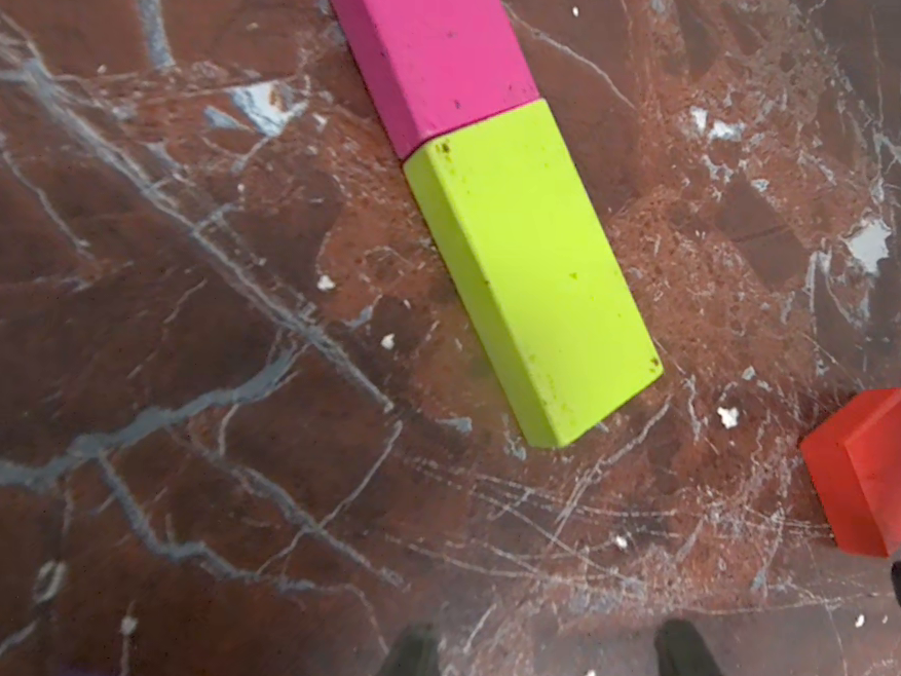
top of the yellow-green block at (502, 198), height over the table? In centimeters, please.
It reaches 1.5 cm.

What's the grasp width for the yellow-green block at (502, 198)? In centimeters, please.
Something like 3.2 cm.

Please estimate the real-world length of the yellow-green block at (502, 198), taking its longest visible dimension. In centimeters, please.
Roughly 5.9 cm at its longest.

